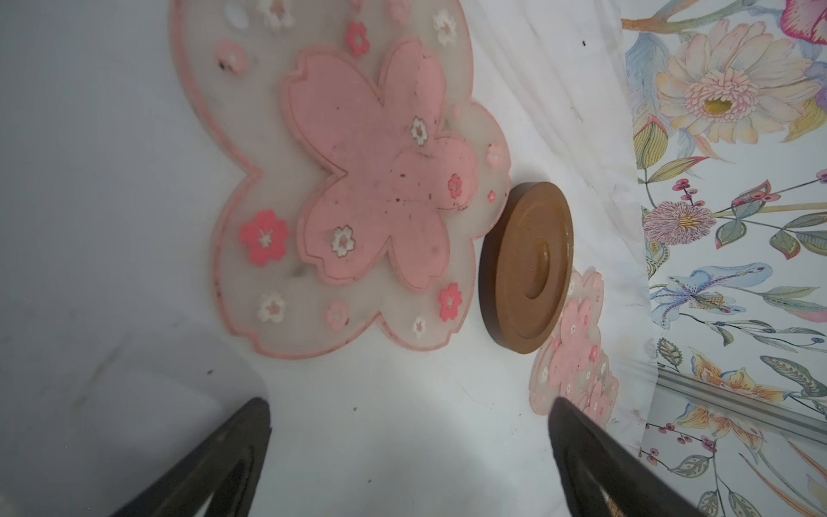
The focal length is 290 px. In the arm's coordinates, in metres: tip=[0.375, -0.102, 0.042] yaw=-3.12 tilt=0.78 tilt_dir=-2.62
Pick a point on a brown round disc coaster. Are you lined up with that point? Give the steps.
Brown round disc coaster: pixel (530, 243)
Where the gripper would land, going straight down: (352, 376)
Offset right in the picture ≈ 0.124 m
Offset up in the picture ≈ 0.043 m
Picture right, in the arm's axes = (cos(yaw), sin(yaw)) = (cos(-3.12), sin(-3.12)) = (-1.000, -0.022)
Picture up, in the arm's axes = (-sin(yaw), cos(yaw)) = (0.022, -1.000)
Move = offset right × picture right + offset up × picture up = 0.124 × (-1.000, -0.022) + 0.043 × (0.022, -1.000) = (-0.123, -0.046) m
New position = tip + move = (0.375, -0.102) + (-0.123, -0.046) = (0.252, -0.148) m
Distance to move = √((-0.123)² + (-0.046)²) = 0.131 m
Lined up (within 0.02 m)? 0.131 ≥ 0.02, so no
